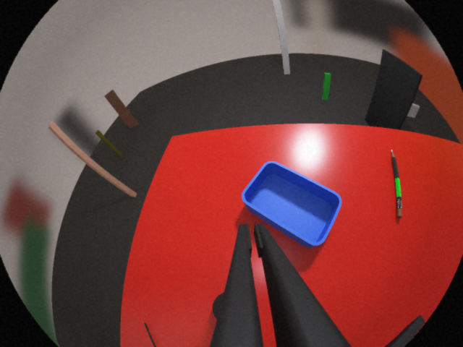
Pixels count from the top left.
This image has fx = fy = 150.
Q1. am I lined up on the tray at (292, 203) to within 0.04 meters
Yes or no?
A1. No.

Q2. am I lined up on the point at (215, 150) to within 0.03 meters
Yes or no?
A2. No.

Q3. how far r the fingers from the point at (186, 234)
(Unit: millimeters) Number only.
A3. 148

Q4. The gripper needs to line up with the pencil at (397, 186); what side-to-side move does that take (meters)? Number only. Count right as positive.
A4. 0.258

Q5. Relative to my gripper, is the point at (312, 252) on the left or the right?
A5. right

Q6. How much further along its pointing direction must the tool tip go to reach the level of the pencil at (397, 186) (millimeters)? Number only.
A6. 44

